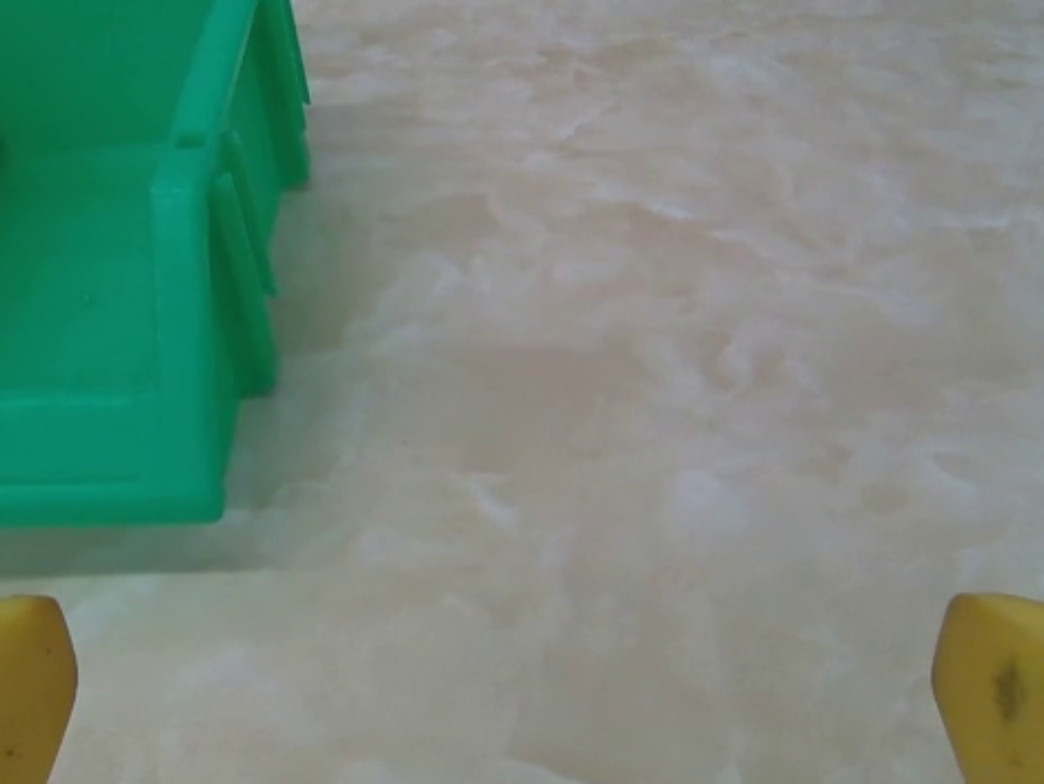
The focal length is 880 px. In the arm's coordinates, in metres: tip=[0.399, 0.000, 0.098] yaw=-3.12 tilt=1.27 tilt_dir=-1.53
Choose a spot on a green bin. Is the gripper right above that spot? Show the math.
Green bin: pixel (47, 145)
Spot straight below the gripper: below the image
Offset right in the image ≈ -0.163 m
Offset up in the image ≈ 0.220 m
Image right, in the arm's axes = (cos(yaw), sin(yaw)) = (cos(-3.12), sin(-3.12)) = (-1.000, -0.022)
Image up, in the arm's axes = (-sin(yaw), cos(yaw)) = (0.022, -1.000)
Move = offset right × image right + offset up × image up = -0.163 × (-1.000, -0.022) + 0.220 × (0.022, -1.000) = (0.168, -0.216) m
Goal = tip + move = (0.399, 0.000) + (0.168, -0.216) = (0.567, -0.216) m
Length of the move = √(0.168² + (-0.216)²) = 0.274 m
Lined up (within 0.02 m)? 0.274 ≥ 0.02, so no
